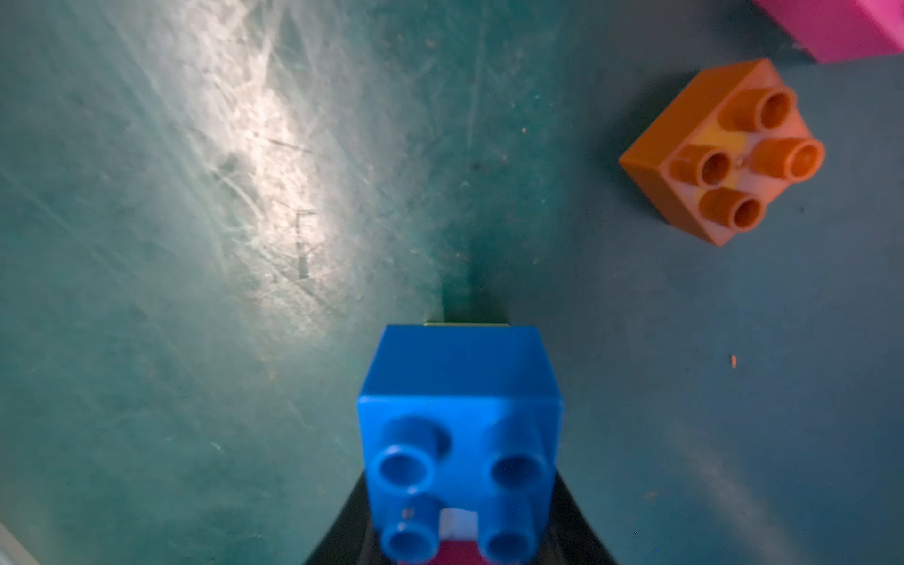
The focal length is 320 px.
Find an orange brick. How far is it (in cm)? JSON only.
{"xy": [730, 144], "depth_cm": 8.0}
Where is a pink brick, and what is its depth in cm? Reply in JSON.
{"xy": [824, 24], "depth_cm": 8.0}
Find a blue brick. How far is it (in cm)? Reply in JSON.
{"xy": [459, 399], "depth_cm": 6.2}
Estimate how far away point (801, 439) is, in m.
0.149
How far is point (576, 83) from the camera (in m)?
0.087
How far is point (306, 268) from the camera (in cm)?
10.0
